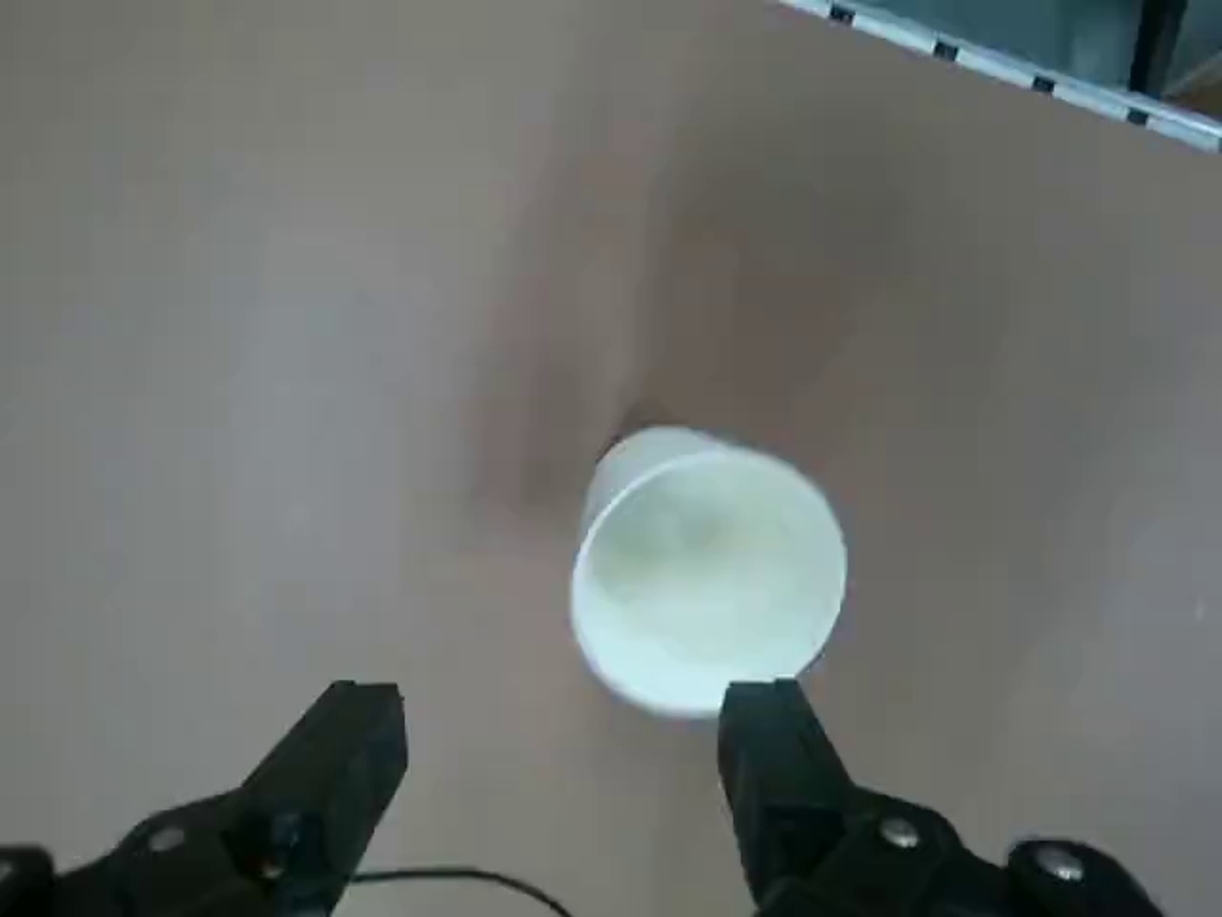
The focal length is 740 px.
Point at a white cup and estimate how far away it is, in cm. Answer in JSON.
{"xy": [711, 554], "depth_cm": 28.1}
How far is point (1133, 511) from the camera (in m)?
0.310
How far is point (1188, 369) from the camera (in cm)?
29.6
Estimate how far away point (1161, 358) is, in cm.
29.4
